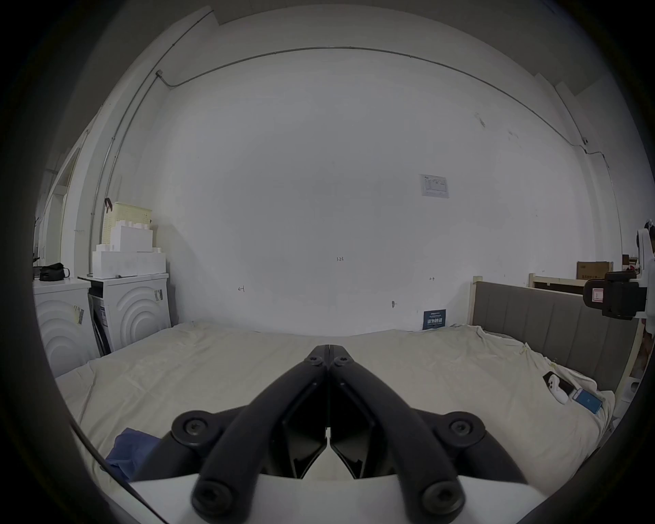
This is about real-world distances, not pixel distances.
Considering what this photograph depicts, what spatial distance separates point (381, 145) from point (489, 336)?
1.38 m

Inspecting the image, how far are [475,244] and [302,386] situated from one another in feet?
5.04

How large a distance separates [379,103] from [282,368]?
185.5cm

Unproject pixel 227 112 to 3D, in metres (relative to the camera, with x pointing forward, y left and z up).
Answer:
(1.207, 0.866, 1.298)

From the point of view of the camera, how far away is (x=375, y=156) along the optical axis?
1168 millimetres

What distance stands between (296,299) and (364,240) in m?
0.56

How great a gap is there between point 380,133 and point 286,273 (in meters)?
1.19

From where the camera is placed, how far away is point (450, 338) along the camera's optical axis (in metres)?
0.90

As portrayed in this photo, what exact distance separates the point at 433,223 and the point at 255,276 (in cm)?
121.9

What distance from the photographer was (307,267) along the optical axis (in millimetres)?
1181

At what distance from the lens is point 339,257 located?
1176mm

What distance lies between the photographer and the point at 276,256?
118.7 centimetres

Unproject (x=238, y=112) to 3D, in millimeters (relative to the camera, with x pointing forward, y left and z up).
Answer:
(1203, 752, 1261)

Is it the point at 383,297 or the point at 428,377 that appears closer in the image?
the point at 428,377

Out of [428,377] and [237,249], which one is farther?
[237,249]

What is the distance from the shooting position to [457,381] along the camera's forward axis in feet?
1.68

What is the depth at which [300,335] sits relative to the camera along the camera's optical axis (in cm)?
116.9

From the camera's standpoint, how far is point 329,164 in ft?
3.87

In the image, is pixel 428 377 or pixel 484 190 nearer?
pixel 428 377

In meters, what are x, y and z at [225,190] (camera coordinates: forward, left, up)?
(1.200, 0.724, 0.508)

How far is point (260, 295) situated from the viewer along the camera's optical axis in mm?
1187
